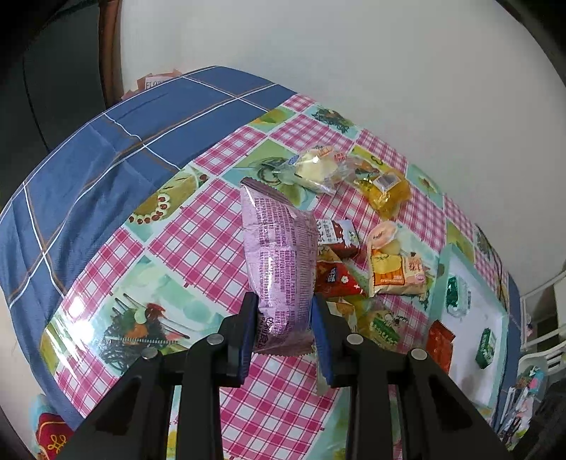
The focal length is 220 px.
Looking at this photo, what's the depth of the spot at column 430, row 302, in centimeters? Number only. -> 25.9
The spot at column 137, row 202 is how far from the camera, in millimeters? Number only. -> 212
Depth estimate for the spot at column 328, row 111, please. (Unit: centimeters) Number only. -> 40.2
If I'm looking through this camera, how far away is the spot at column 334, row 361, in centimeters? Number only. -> 6.9
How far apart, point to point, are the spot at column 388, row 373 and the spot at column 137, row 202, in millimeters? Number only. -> 275
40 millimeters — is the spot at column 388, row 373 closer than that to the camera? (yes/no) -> No
